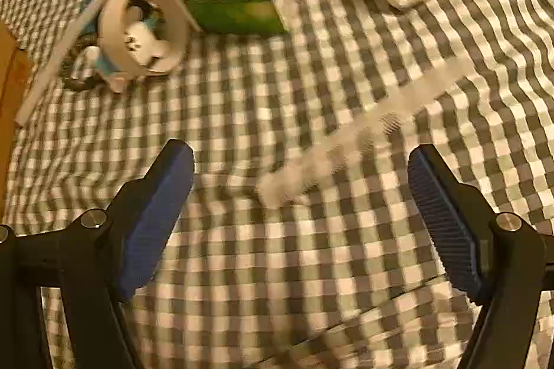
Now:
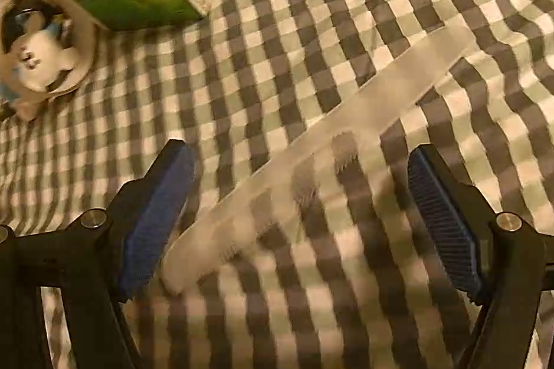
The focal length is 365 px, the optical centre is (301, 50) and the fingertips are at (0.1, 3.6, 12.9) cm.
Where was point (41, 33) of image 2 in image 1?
[140, 24]
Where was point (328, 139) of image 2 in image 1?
[380, 116]
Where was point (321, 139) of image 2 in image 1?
[375, 116]
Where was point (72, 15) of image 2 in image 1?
[169, 14]
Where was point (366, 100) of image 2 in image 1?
[403, 96]
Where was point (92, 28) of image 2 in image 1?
[186, 27]
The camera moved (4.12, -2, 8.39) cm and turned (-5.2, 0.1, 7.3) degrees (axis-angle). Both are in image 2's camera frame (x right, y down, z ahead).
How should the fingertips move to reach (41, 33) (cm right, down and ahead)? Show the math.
In image 1: (140, 24)
Lens distortion: too large to triangulate
Depth by eye: about 21.3 cm
Right of the camera: about -18.7 cm
Down from the camera: about -1.2 cm
Offset = (right, down, depth) - fingertips = (-18.7, -1.2, 21.3) - (0.1, 3.6, 12.9) = (-18.8, -4.8, 8.4) cm
Is that point where the fingertips would close? no
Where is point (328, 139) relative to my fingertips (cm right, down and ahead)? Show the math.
In image 1: (380, 116)
Lens distortion: small
With the camera's turn undone = (380, 116) rotated by (5.2, -0.1, -7.3) degrees = (384, 72)
Disparity in y = 72 - 139 = -67 px
Pixels from centre = 72 - 50 = 22 px
Depth = (focal length * move down - pixels from centre * move ahead) / disparity = (365 * (-2) - 22 * 8.39) / (-67) = (-730 - 184.58) / (-67) = -914.58 / (-67) = 13.7 cm
Right of the camera = (x - centre x) * depth / focal length = (328 - 301) * 13.7 / 365 = 1.0 cm
Down from the camera = (y - centre y) * depth / focal length = (139 - 50) * 13.7 / 365 = 3.3 cm
Offset = (right, down, depth) - fingertips = (1.0, 3.3, 13.7) - (0.1, 3.6, 12.9) = (0.9, -0.3, 0.8) cm
Is that point where the fingertips would close? maybe
